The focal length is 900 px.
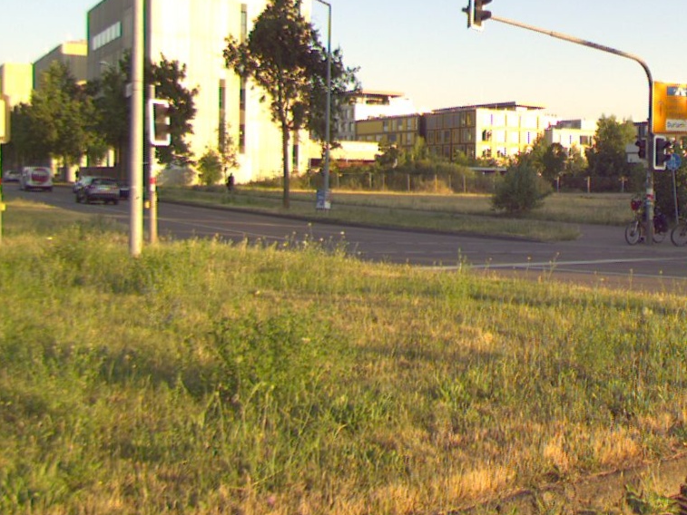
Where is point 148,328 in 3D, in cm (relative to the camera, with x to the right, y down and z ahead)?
(-155, 55, 805)

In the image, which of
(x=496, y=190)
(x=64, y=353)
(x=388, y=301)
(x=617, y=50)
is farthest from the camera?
(x=496, y=190)

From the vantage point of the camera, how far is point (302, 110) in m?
49.8

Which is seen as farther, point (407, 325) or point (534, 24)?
point (534, 24)

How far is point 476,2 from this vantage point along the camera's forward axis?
2104 cm

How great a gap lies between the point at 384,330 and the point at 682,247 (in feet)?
58.0

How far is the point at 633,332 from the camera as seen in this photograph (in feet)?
24.4

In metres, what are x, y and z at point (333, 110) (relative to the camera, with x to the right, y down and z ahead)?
(-0.41, -7.23, 46.79)

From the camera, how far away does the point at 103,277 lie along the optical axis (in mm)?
12202

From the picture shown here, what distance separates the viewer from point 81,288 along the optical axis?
11.2 metres

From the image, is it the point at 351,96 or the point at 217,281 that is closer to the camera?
the point at 217,281

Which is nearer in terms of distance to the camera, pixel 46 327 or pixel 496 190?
pixel 46 327

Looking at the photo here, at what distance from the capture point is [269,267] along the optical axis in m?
13.3

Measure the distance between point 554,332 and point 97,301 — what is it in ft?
16.0

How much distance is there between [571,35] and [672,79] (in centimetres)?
390

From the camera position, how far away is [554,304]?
922cm

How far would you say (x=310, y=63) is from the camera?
45.8 metres

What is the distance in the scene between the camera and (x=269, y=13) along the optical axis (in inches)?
1829

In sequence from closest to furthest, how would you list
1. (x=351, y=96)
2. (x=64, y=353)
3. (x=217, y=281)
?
(x=64, y=353) < (x=217, y=281) < (x=351, y=96)

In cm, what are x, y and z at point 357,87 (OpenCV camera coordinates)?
(75, -790, 4398)

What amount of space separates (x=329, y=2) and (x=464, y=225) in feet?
51.1

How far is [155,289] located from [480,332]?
4130 mm

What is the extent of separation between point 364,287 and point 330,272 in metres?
1.91
